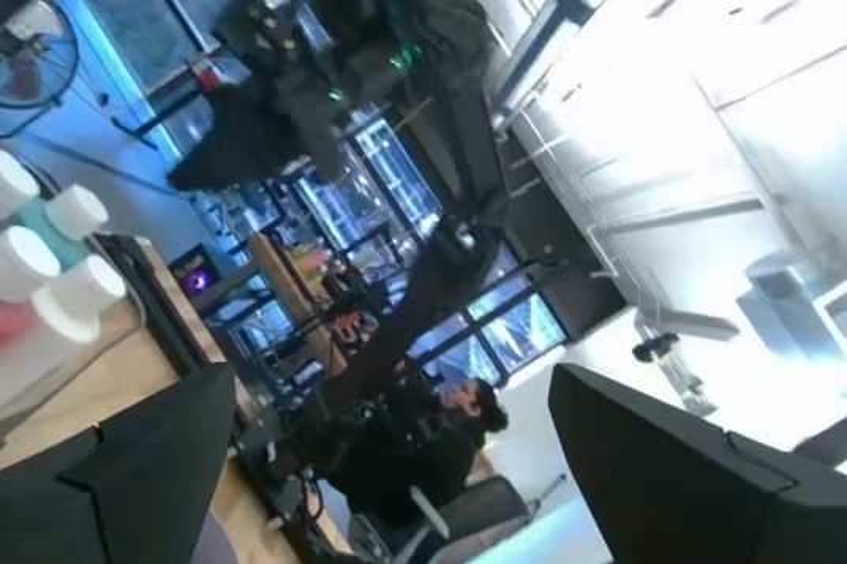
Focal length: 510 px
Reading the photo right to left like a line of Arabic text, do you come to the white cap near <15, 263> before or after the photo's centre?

after

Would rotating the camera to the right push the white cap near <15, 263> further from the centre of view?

yes

